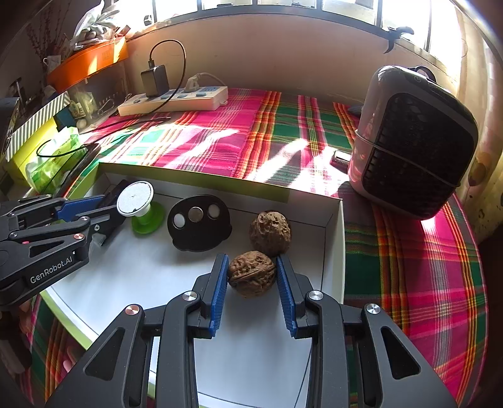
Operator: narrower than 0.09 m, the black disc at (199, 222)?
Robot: yep
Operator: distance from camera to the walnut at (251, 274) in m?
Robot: 0.105
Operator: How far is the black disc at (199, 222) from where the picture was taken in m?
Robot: 0.130
